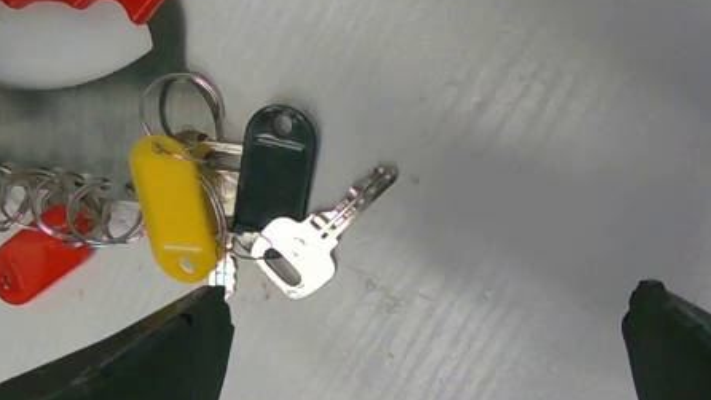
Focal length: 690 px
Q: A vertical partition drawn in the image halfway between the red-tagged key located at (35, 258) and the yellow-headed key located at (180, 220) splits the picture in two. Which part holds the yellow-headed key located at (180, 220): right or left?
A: Right.
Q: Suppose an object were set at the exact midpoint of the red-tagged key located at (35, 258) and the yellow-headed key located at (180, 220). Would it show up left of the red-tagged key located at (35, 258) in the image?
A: No.
